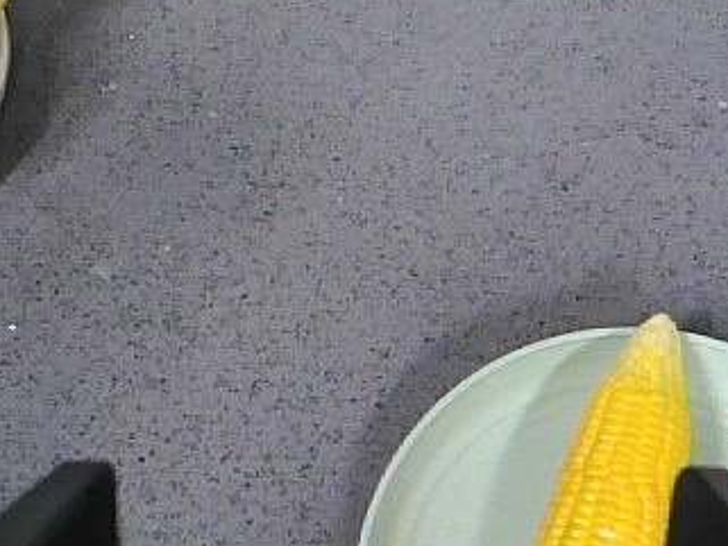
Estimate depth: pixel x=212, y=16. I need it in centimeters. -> 55.4 centimeters.
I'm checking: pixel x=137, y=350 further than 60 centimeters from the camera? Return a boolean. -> False
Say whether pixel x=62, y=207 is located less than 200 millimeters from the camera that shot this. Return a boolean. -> False
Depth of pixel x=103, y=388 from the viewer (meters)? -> 0.460 meters.
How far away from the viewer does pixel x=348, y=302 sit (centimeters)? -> 46.4 centimeters.
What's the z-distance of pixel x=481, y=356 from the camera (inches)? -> 17.4 inches.
